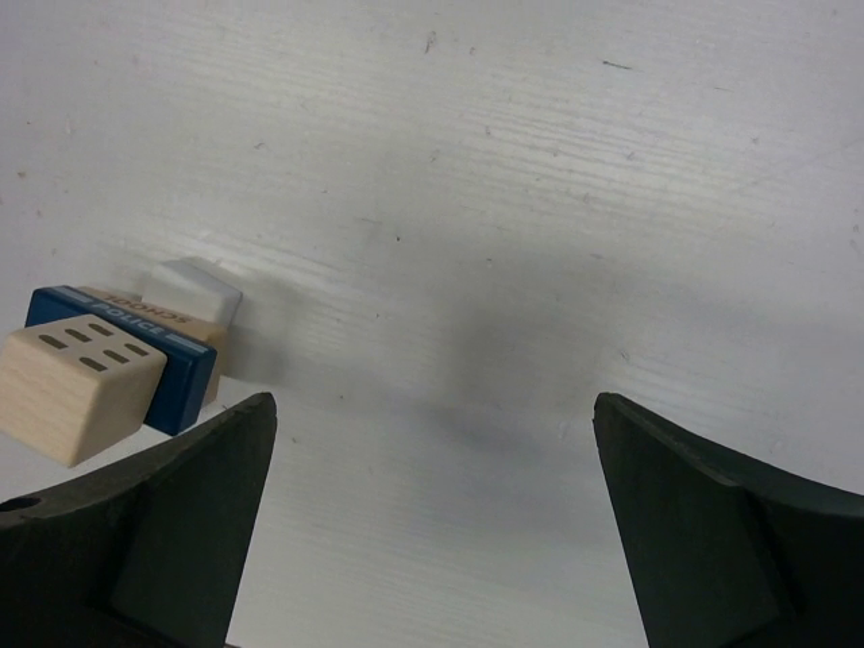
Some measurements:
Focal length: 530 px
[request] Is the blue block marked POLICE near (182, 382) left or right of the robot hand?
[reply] left
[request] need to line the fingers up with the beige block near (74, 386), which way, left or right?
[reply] left
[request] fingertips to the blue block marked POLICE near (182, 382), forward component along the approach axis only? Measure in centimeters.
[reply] around 1.3cm
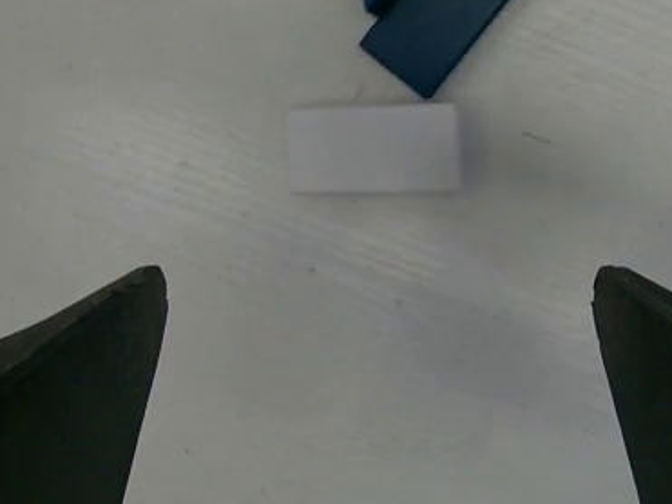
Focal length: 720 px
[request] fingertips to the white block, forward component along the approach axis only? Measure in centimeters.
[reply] around 9.2cm
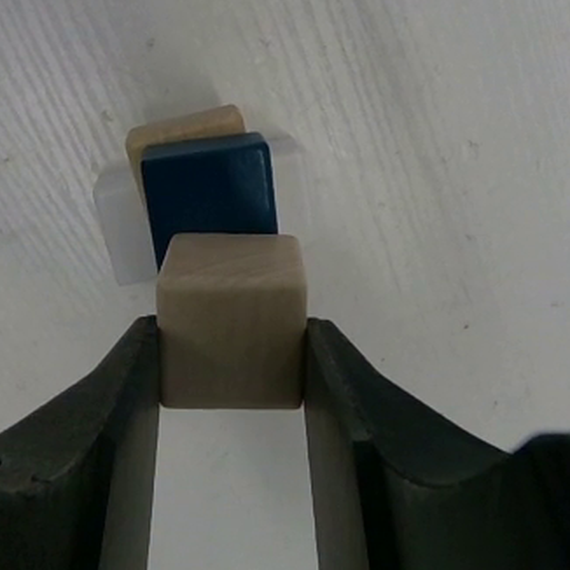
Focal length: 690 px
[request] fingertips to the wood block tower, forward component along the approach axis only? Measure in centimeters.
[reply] around 2.6cm
